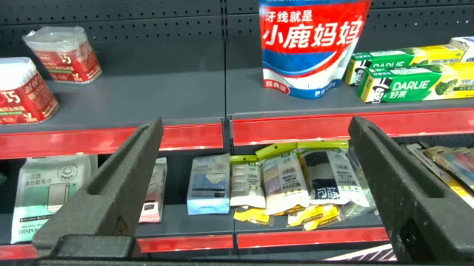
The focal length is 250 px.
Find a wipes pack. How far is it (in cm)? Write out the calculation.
Position in the image: (208, 189)
Edge pixels: (207, 214), (208, 156)
Size in the image = √((208 - 207)² + (214 - 156)²) = 58 px
Actual size ≈ 18.0 cm
Depth = focal length · actual size / size in the image = 250 · 18.0 / 58 = 77.6 cm
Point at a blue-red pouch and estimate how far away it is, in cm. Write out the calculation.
Position in the image: (309, 28)
Edge pixels: (262, 49), (353, 49)
Size in the image = 353 - 262 = 91 px
Actual size ≈ 13.0 cm
Depth = focal length · actual size / size in the image = 250 · 13.0 / 91 = 35.7 cm
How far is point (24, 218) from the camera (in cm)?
65.6
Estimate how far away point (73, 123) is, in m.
0.376
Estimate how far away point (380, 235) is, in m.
0.679
